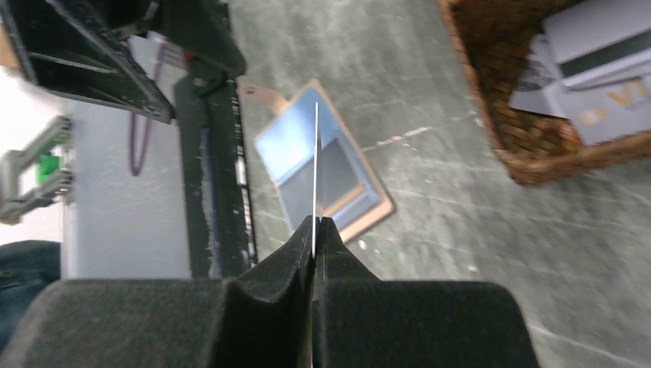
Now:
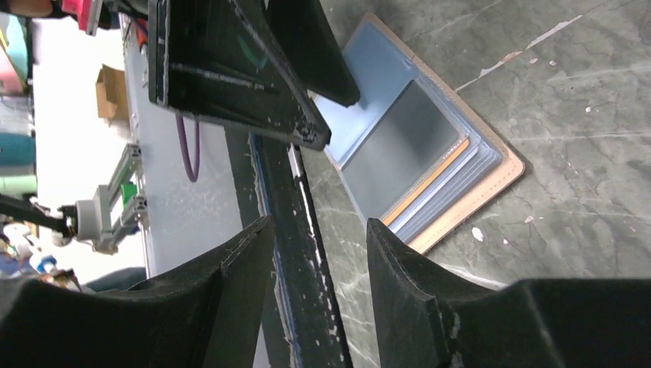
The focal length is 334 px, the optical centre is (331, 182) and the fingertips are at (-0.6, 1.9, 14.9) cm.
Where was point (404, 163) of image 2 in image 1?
[323, 192]
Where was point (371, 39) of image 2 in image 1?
[313, 98]
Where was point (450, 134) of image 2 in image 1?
[353, 179]
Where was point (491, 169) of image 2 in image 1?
[375, 205]
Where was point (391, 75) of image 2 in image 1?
[323, 129]
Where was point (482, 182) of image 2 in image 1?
[369, 213]
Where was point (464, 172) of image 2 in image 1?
[358, 205]
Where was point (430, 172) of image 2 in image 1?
[338, 201]
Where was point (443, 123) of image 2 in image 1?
[350, 171]
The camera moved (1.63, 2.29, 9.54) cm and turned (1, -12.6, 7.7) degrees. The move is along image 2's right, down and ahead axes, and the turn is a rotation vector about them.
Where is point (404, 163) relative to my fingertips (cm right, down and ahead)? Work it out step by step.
Match in image 1: (323, 192)
Lens distortion: small
Without the rotation = (323, 192) rotated by (-1, 12.6, -7.7) degrees = (399, 194)
Parallax in y = 194 - 163 = 31 px
Pixels from centre = 194 - 182 = 12 px
Depth = (focal length × move down - pixels from centre × move ahead) / parallax = (334 × 2.29 - 12 × 9.54) / 31 = (764.86 - 114.48) / 31 = 650.38 / 31 = 21.0 cm
Right of the camera = (x - centre x) × depth / focal length = (404 - 331) × 21.0 / 334 = 4.6 cm
Down from the camera = (y - centre y) × depth / focal length = (163 - 182) × 21.0 / 334 = -1.2 cm
Offset = (right, down, depth) - fingertips = (4.6, -1.2, 21.0) - (-0.6, 1.9, 14.9) = (5.2, -3.1, 6.1) cm
If I closed now, would that point be between the fingertips? no
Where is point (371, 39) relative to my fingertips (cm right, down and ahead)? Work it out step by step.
Match in image 1: (313, 98)
Lens distortion: small
Without the rotation = (313, 98) rotated by (-1, 12.6, -7.7) degrees = (376, 102)
Parallax in y = 102 - 39 = 63 px
Pixels from centre = 102 - 182 = -80 px
Depth = (focal length × move down - pixels from centre × move ahead) / parallax = (334 × 2.29 - (-80) × 9.54) / 63 = (764.86 - (-763.2)) / 63 = 1528.06 / 63 = 24.3 cm
Right of the camera = (x - centre x) × depth / focal length = (371 - 331) × 24.3 / 334 = 2.9 cm
Down from the camera = (y - centre y) × depth / focal length = (39 - 182) × 24.3 / 334 = -10.4 cm
Offset = (right, down, depth) - fingertips = (2.9, -10.4, 24.3) - (-0.6, 1.9, 14.9) = (3.5, -12.3, 9.4) cm
If I closed now, would that point be between the fingertips? no
